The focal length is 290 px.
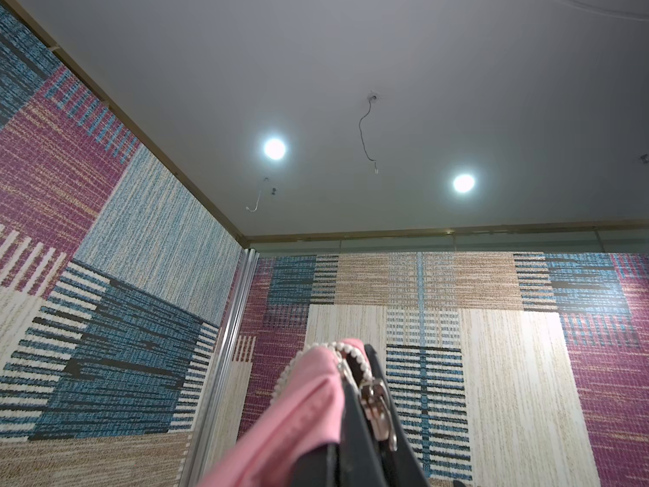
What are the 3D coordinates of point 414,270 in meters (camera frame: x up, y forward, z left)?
(-0.061, 0.720, -0.225)

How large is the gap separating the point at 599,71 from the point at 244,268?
71.79 inches

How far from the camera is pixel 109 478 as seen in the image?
51.3cm

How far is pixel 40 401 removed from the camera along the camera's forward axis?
419 mm

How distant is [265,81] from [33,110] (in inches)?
56.47

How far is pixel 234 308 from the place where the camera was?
2.650 ft

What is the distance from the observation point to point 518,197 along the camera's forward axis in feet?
6.95

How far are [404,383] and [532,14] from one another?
149.1cm

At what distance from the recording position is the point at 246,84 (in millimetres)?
1685

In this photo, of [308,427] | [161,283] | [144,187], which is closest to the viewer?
[308,427]

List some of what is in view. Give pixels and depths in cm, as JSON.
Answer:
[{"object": "metal slider", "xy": [376, 409], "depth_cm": 9.6}]

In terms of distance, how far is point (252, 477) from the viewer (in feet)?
0.25

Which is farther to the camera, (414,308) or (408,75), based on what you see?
(408,75)

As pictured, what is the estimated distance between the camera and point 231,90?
1.73 m

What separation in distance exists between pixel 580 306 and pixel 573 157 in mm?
1671

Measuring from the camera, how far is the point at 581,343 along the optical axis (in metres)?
0.57

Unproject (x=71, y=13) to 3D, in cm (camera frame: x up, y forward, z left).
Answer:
(110.6, 150.5, 128.8)

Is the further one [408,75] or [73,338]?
[408,75]
